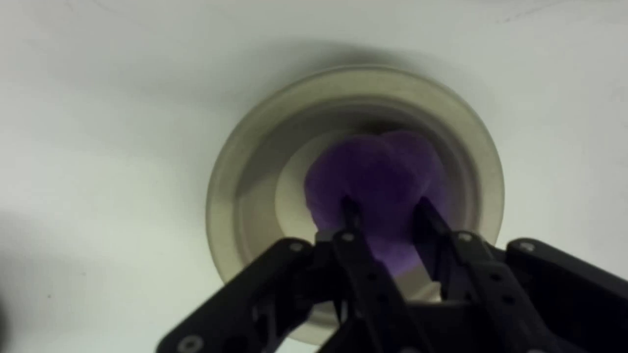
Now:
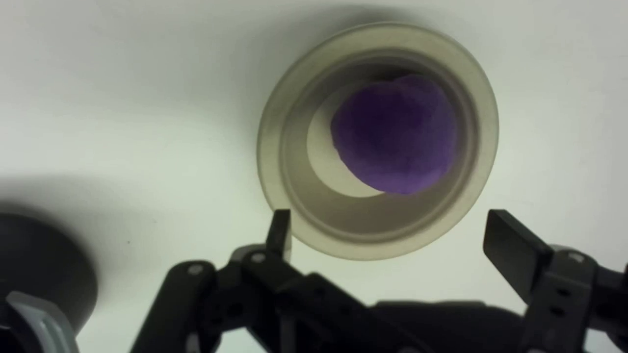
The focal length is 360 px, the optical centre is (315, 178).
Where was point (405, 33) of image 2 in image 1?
[397, 79]
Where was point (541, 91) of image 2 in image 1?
[554, 159]
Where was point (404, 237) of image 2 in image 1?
hidden
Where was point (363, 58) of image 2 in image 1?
[345, 104]
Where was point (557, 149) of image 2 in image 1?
[570, 226]
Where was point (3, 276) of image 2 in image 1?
out of view
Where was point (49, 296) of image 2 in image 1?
out of view
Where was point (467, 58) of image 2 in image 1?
[470, 115]
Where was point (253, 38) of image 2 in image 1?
[219, 70]
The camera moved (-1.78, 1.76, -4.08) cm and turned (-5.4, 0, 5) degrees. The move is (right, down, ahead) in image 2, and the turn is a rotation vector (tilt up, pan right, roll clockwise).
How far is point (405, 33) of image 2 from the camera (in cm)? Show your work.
In image 1: (397, 79)
Lens distortion: small
Corrected for the turn = (397, 79) rotated by (5.4, 0, -5) degrees = (389, 34)
Disparity in x = 389 - 405 = -16 px
Pixels from centre = 389 - 315 = 74 px
Depth = (focal length · move right - pixels from centre · move ahead) / disparity = (360 · (-1.78) - 74 · (-4.08)) / (-16) = (-640.8 - (-301.92)) / (-16) = -338.88 / (-16) = 21.2 cm
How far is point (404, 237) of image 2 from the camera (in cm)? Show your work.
In image 1: hidden, so can't triangulate
Estimated depth ≈ 24.3 cm
